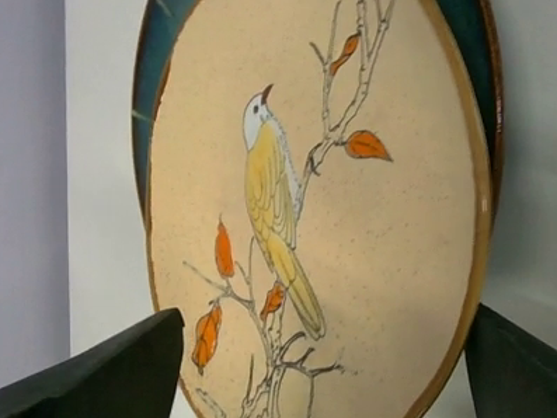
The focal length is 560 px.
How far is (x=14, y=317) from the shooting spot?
0.489 meters

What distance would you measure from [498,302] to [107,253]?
31.9cm

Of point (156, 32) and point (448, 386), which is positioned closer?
point (448, 386)

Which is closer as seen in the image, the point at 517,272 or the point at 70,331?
the point at 517,272

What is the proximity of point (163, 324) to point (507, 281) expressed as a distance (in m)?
0.105

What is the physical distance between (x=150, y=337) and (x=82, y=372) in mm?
28

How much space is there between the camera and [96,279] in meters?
0.445

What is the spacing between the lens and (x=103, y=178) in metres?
0.417

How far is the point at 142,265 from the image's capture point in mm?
376

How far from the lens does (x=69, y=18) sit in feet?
1.456

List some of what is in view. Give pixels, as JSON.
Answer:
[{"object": "round tan plate", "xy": [313, 218]}]

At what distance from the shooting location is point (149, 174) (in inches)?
11.01

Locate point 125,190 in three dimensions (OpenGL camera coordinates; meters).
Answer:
(-0.102, 0.012, -0.387)

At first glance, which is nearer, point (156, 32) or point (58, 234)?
point (156, 32)

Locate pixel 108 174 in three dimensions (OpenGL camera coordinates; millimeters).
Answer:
(-118, 23, -407)

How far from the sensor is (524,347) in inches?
4.07

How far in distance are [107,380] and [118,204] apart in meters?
0.304

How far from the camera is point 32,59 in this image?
44.4cm
